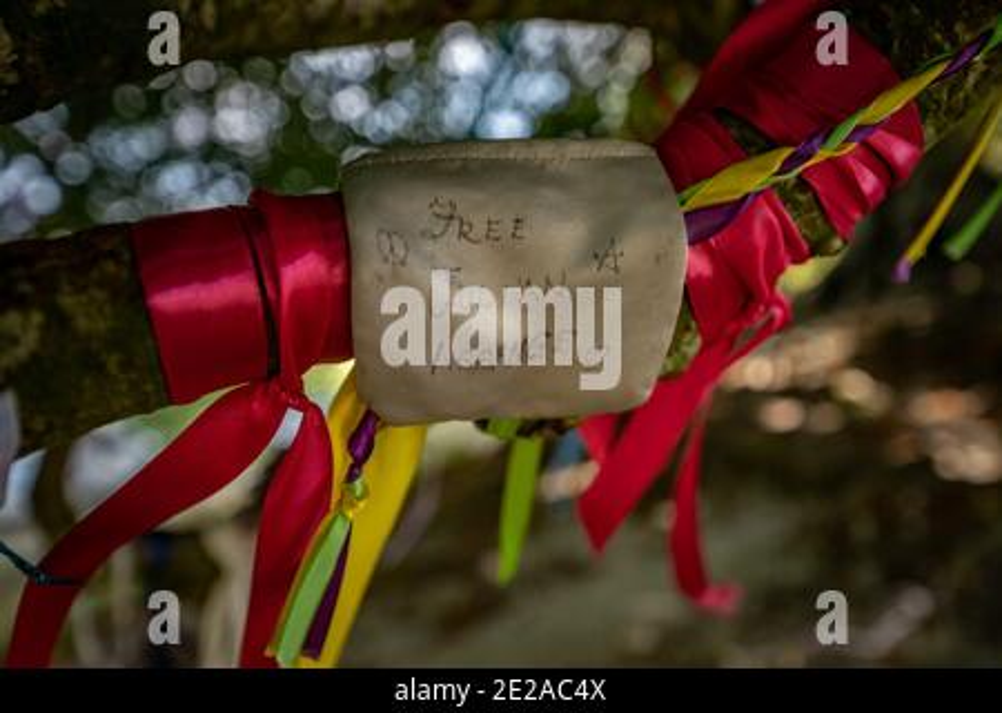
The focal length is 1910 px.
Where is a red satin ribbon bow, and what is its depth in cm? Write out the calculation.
Position in the image: (208, 348)
Opposite edges: (43, 665), (306, 197)
Size in the image = sqrt((306 - 43)^2 + (665 - 197)^2) = 537 px
Real size: about 18.8 cm
Distance from the camera = focal length * real size / size in the image = 1910 * 18.8 / 537 = 66.9 cm
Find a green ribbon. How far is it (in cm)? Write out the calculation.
Position in the image: (312, 589)
Opposite edges: (281, 665), (344, 513)
Size in the image = sqrt((344 - 281)^2 + (665 - 513)^2) = 165 px
Real size: about 6.1 cm
Distance from the camera = focal length * real size / size in the image = 1910 * 6.1 / 165 = 70.6 cm
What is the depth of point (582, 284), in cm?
67.9
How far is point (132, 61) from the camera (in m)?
0.707
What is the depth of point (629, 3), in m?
0.901
